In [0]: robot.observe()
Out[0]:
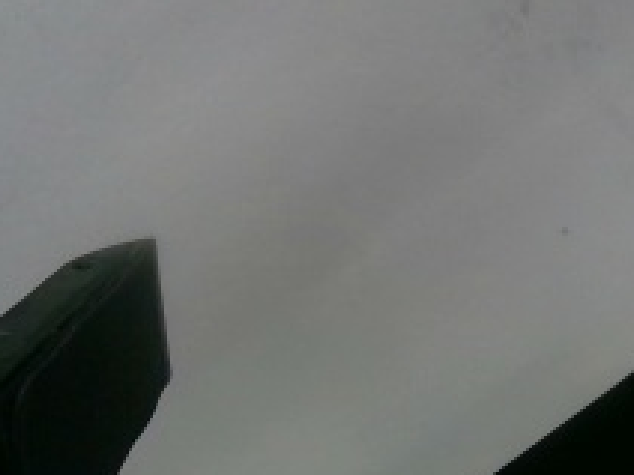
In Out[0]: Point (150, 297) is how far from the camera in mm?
98 mm
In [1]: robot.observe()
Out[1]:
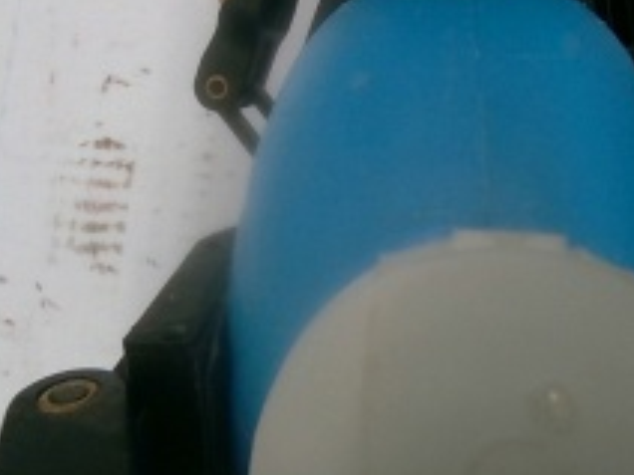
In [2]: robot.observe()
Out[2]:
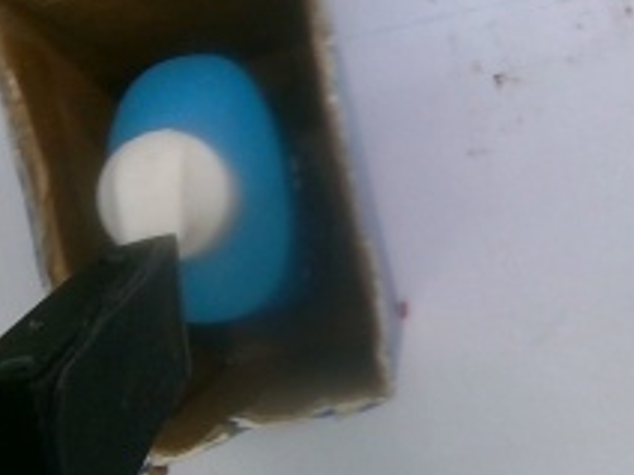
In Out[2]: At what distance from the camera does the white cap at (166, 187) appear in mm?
157 mm
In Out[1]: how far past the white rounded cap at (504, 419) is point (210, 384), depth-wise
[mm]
24 mm
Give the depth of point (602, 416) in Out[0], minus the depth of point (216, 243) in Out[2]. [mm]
41 mm
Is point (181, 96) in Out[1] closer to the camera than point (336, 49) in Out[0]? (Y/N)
N
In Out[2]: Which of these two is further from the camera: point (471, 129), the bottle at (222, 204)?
Point (471, 129)
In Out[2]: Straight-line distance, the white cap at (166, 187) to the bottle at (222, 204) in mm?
15 mm
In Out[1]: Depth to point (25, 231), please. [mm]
367 mm
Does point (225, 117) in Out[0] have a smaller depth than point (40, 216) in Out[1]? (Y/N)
Y
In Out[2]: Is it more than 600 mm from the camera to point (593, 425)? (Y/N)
N
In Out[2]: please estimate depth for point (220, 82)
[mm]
195 mm
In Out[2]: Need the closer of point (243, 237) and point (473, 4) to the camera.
Point (243, 237)
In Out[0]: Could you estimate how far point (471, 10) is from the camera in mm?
188 mm
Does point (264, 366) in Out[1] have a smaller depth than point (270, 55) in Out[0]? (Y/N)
Y
